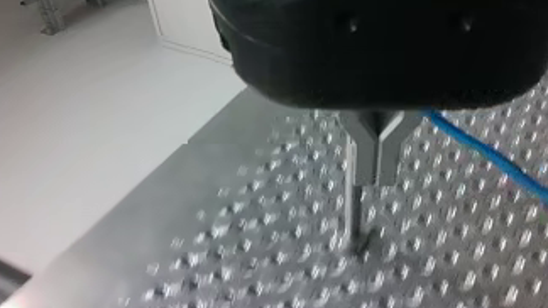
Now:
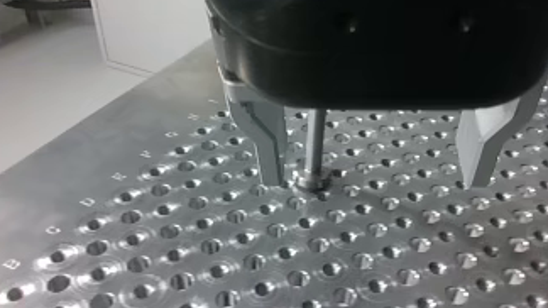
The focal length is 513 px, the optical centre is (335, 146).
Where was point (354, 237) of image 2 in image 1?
[392, 305]
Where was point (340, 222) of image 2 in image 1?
[379, 288]
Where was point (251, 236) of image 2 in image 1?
[297, 301]
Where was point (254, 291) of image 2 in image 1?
out of view
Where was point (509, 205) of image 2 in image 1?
[544, 269]
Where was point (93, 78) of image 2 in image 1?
[150, 59]
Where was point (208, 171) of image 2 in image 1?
[258, 233]
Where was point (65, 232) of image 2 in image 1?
[135, 300]
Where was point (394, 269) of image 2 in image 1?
out of view
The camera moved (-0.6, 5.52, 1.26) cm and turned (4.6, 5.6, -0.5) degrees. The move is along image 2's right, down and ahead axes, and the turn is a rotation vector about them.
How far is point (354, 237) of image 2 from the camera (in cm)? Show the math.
Same point in image 1: (392, 305)
Lens distortion: small
Without the rotation = (392, 305) rotated by (-4.6, -5.6, 0.5) degrees = (341, 351)
Parallax in y = 351 − 237 = 114 px
Pixels from centre = 351 − 146 = 205 px
Depth = (focal length × move down − pixels from centre × move ahead) / parallax = (513 × 5.52 − 205 × 1.26) / 114 = (2831.76 − 258.3) / 114 = 2573.46 / 114 = 22.6 cm
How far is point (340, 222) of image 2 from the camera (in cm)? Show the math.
Same point in image 1: (379, 288)
Lens distortion: small
Without the rotation = (379, 288) rotated by (-4.6, -5.6, 0.5) degrees = (328, 333)
Parallax in y = 333 − 222 = 111 px
Pixels from centre = 333 − 146 = 187 px
Depth = (focal length × move down − pixels from centre × move ahead) / parallax = (513 × 5.52 − 187 × 1.26) / 111 = (2831.76 − 235.62) / 111 = 2596.14 / 111 = 23.4 cm
